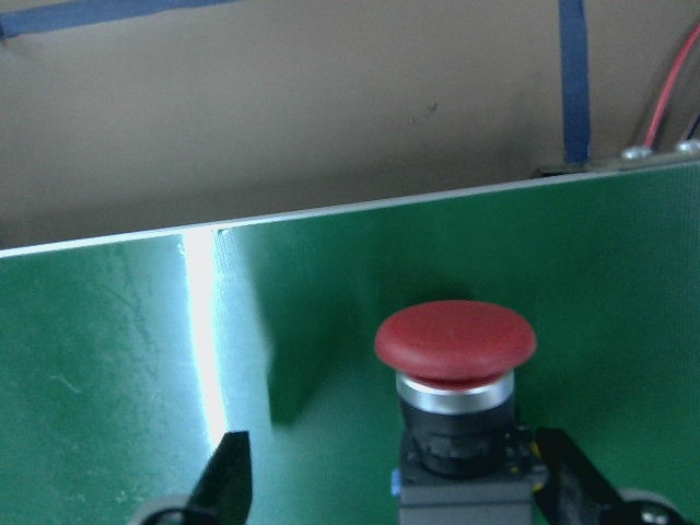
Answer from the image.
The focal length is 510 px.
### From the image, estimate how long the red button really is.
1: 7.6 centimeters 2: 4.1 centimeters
2

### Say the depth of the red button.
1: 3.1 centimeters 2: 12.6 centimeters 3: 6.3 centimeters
2

